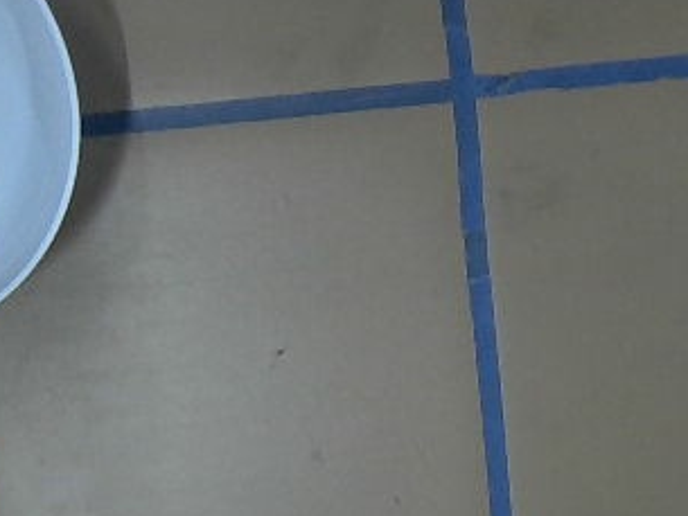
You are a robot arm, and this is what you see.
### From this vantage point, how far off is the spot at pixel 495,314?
Roughly 46.7 cm.

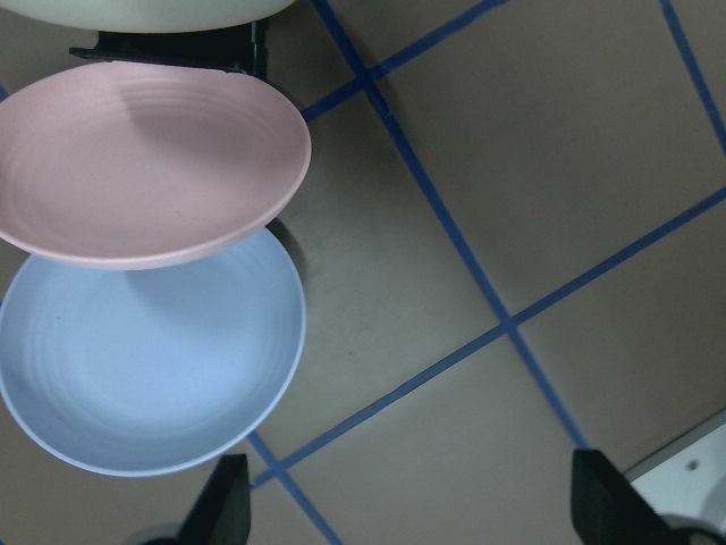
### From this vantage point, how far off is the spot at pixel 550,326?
Roughly 42.0 cm.

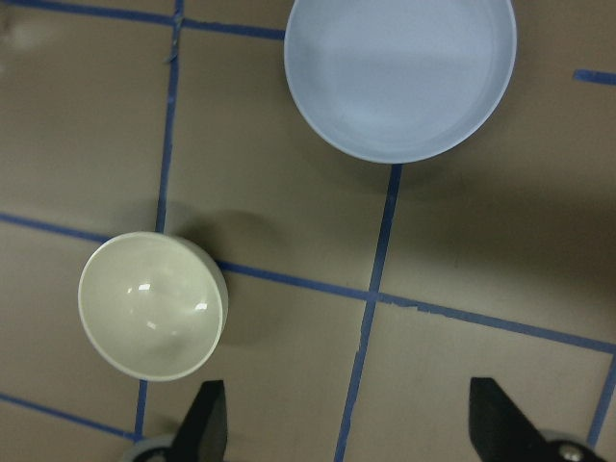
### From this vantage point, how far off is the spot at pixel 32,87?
Roughly 48.7 cm.

